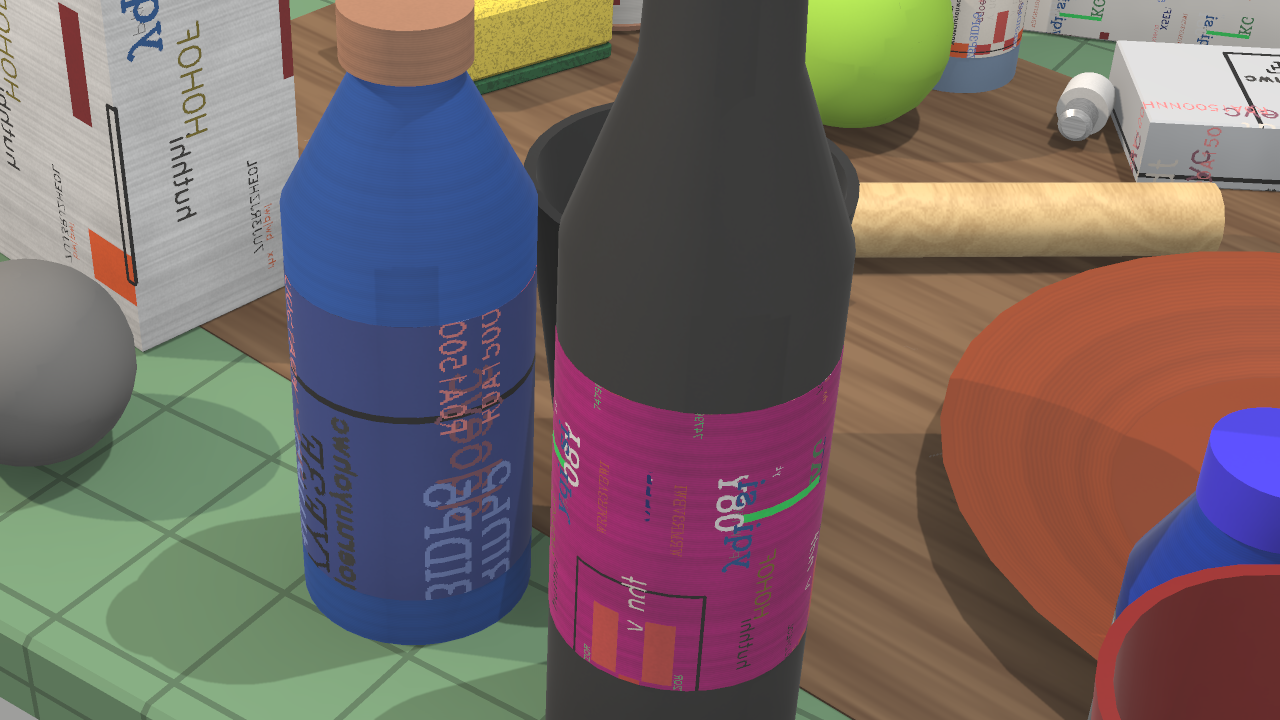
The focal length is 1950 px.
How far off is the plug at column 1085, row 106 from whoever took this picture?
71.5 cm
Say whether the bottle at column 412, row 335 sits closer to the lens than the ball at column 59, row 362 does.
Yes
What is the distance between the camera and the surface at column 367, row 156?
42.3 cm
